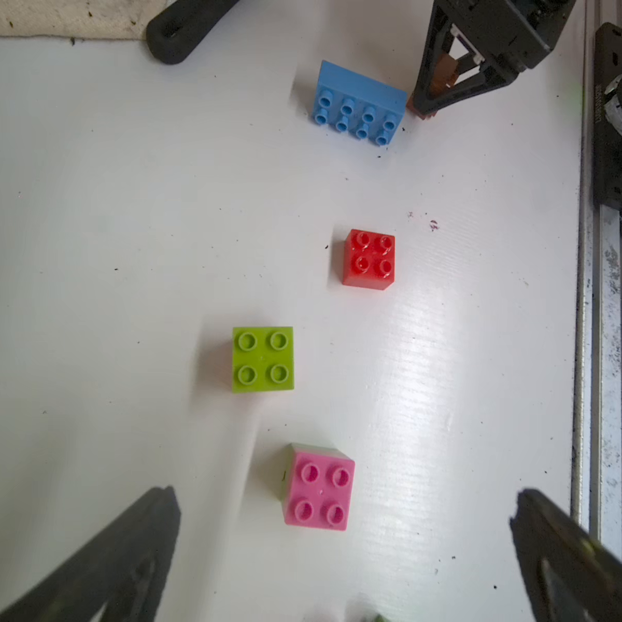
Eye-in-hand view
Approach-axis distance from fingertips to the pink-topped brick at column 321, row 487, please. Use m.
0.057 metres

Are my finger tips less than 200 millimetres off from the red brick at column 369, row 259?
yes

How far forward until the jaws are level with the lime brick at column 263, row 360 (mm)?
88 millimetres

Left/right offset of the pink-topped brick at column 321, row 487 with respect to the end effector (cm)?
1.2 centimetres to the left

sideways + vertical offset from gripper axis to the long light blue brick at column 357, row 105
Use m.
0.009 metres to the right, then 0.098 metres up

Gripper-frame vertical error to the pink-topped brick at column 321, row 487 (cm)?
6.7 centimetres down

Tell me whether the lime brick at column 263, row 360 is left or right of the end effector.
left

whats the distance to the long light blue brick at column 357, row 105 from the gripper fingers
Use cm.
23.7 centimetres

